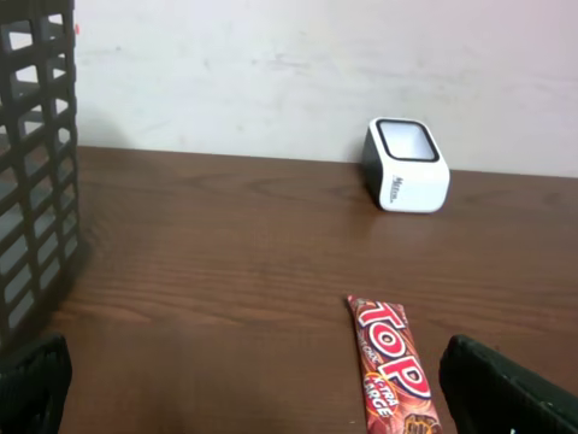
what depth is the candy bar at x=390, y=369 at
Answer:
0.285 m.
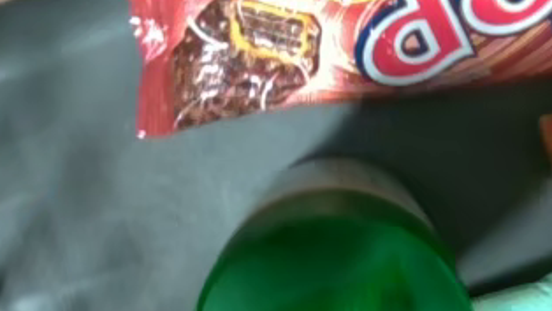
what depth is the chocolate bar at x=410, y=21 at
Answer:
0.182 m.
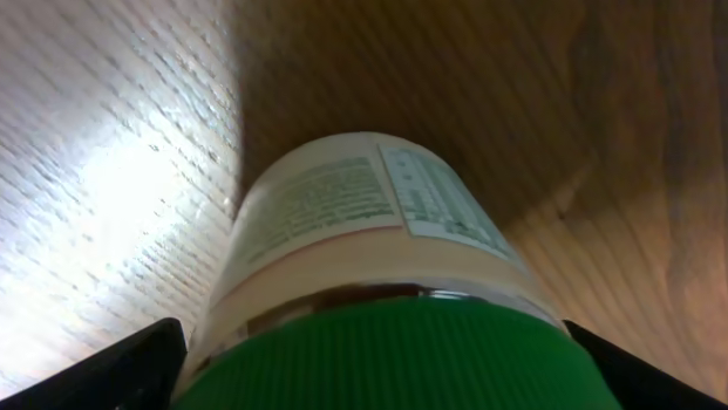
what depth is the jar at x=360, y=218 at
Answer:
0.068 m.
